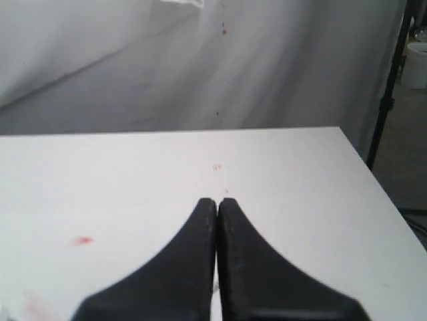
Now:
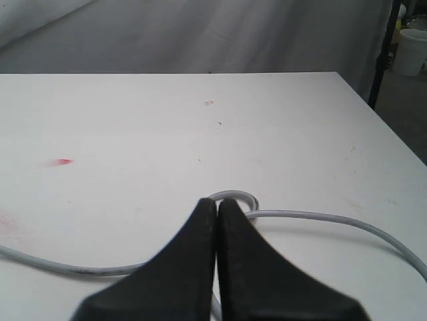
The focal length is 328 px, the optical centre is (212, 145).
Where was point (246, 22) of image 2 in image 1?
[252, 67]
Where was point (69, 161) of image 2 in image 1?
[89, 240]
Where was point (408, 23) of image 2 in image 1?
[416, 35]
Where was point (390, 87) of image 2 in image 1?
[398, 102]
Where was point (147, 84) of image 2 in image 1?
[159, 146]
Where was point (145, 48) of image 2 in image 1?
[156, 93]
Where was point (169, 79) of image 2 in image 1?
[179, 139]
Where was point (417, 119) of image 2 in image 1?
[426, 136]
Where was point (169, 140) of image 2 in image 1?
[181, 215]
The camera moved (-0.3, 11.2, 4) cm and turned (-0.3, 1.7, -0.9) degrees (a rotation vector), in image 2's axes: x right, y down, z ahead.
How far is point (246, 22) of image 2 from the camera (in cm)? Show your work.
Match in image 1: (252, 67)
Lens distortion: small
Without the rotation = (252, 67) rotated by (0.3, -1.7, 0.9) degrees = (243, 66)
Shift in y = 66 − 22 = 44 px
Pixels from centre = 66 − 145 = -79 px
Depth = (focal length × move down − pixels from centre × move ahead) ÷ shift = (328 × 11.2 − (-79) × 4) ÷ 44 = (3673.6 − (-316)) ÷ 44 = 3989.6 ÷ 44 = 90.7 cm
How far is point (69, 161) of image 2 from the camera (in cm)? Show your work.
Match in image 1: (89, 240)
Lens distortion: small
Without the rotation = (89, 240) rotated by (0.3, -1.7, 0.9) degrees = (76, 237)
Shift in y = 237 − 161 = 76 px
Pixels from centre = 237 − 145 = 92 px
Depth = (focal length × move down − pixels from centre × move ahead) ÷ shift = (328 × 11.2 − 92 × 4) ÷ 76 = (3673.6 − 368) ÷ 76 = 3305.6 ÷ 76 = 43.5 cm
